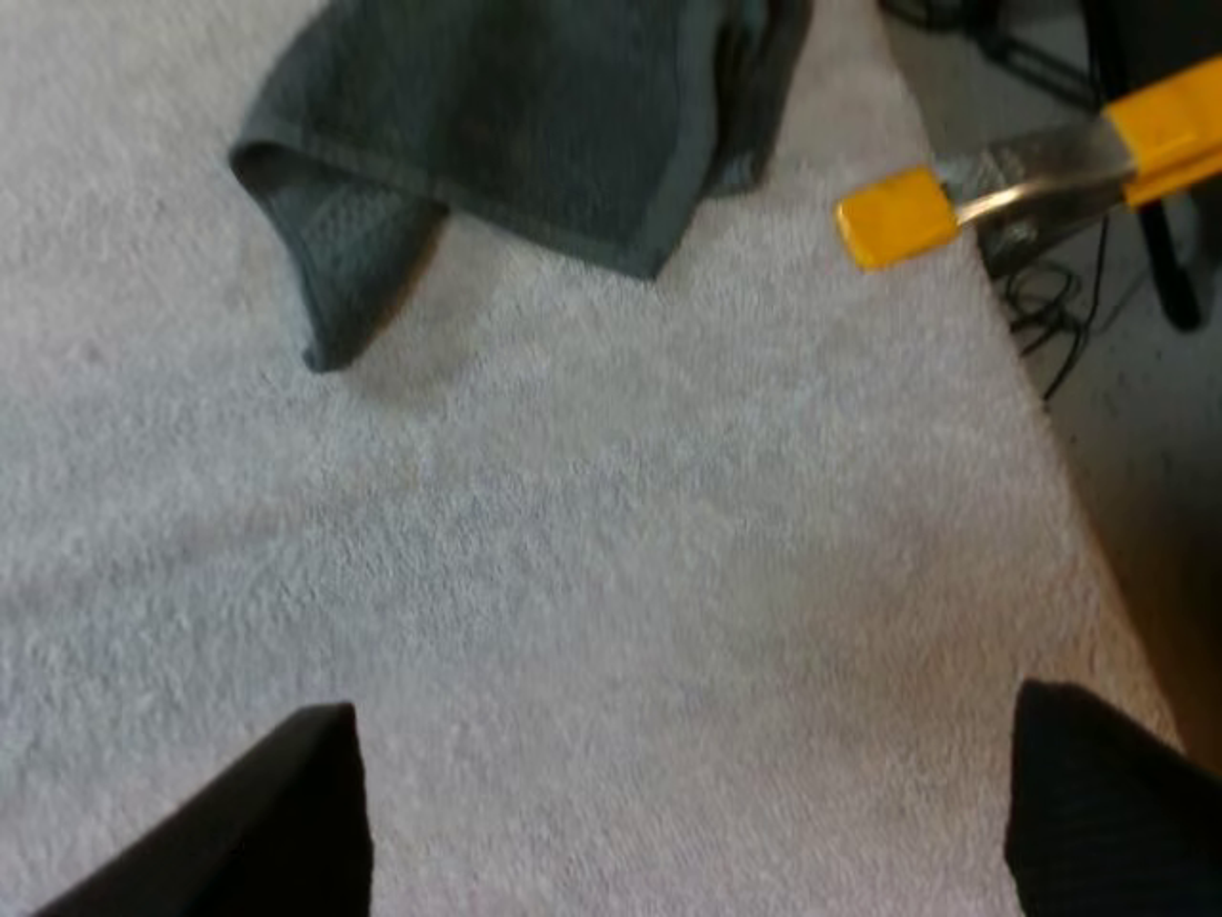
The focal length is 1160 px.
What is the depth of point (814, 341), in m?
0.375
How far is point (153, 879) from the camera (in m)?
0.077
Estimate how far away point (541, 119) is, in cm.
39.6
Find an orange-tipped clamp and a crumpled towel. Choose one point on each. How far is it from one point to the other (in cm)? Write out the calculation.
Orange-tipped clamp: at (1011, 176), depth ≈ 37.8 cm
Crumpled towel: at (518, 115), depth ≈ 39.6 cm
Gap in the image plane ≈ 16.3 cm
Depth gap = 39.6 − 37.8 = 1.8 cm
Distance = √(gap in the image plane² + depth gap²) = √(16.3² + 1.8²) = 16.4 cm
